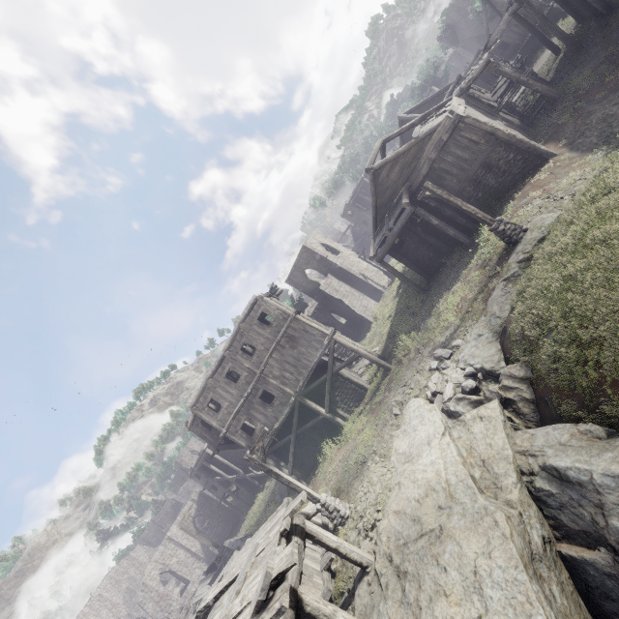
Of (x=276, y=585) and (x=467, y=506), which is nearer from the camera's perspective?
(x=276, y=585)

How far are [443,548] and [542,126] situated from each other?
75.9 feet

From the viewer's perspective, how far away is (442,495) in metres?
8.49

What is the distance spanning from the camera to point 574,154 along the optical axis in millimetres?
15719

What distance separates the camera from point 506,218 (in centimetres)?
1602

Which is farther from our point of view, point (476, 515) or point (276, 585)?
point (476, 515)

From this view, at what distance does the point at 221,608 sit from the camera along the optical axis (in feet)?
24.2

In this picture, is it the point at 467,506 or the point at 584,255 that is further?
the point at 584,255

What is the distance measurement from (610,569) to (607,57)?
2542cm

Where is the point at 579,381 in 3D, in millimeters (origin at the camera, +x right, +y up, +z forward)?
(6541, -1743, 7488)

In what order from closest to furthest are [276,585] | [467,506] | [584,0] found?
[276,585], [467,506], [584,0]

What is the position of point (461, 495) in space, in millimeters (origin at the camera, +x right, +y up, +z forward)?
(3945, -4822, 8016)

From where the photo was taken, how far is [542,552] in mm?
6340

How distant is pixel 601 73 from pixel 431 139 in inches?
382

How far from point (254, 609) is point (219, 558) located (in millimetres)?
23009

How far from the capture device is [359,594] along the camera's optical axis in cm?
879

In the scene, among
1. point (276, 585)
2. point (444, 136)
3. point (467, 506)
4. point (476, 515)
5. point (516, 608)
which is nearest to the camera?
point (516, 608)

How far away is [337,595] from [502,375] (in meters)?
8.89

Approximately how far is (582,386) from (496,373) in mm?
3802

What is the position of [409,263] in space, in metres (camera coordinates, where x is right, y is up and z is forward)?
(7.56, 3.47, 23.38)

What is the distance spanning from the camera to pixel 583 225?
8961 mm

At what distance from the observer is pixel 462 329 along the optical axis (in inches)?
541

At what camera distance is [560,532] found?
6.82 metres
